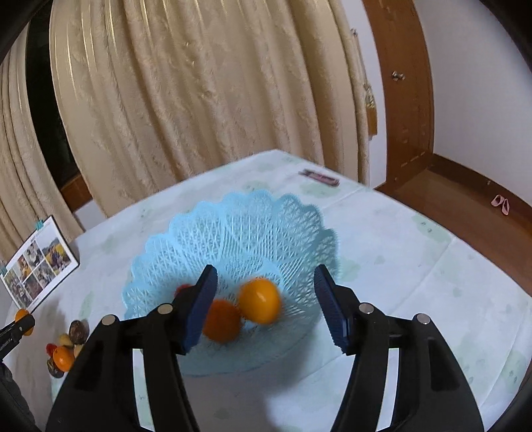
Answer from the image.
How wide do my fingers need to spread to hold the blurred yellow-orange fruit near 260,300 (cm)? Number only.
3.6

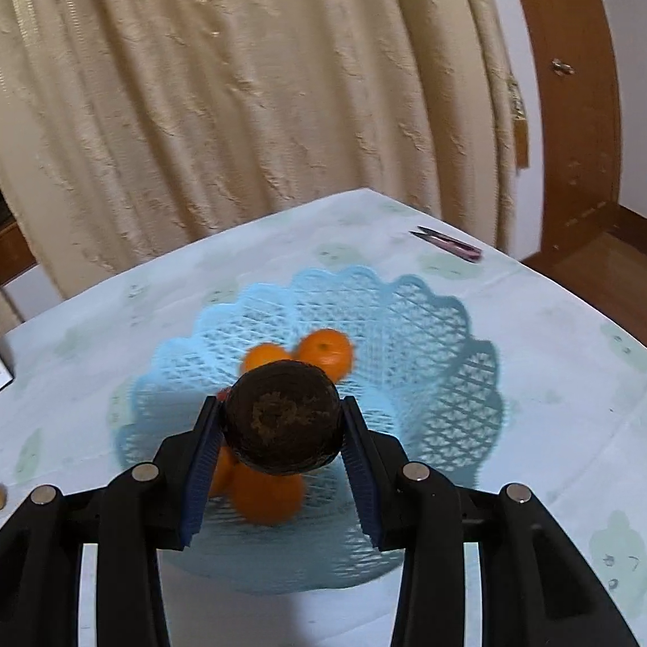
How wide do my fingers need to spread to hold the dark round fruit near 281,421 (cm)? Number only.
3.8

